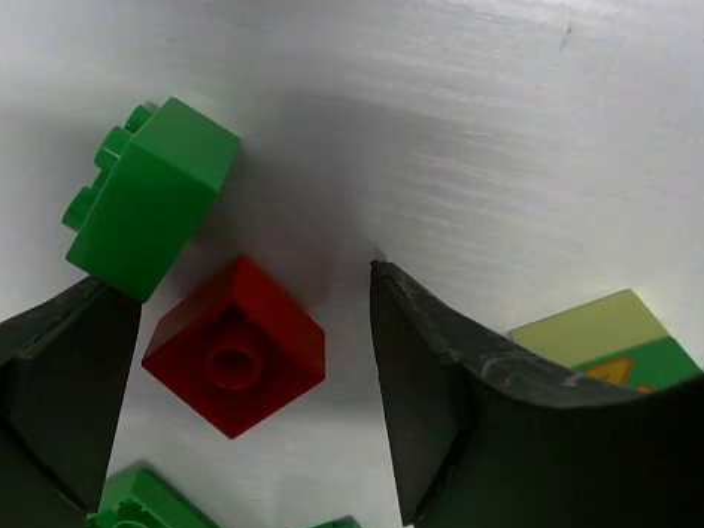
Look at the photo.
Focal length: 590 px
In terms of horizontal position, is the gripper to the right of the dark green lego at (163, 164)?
Yes

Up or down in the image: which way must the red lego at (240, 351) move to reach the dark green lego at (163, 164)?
Up

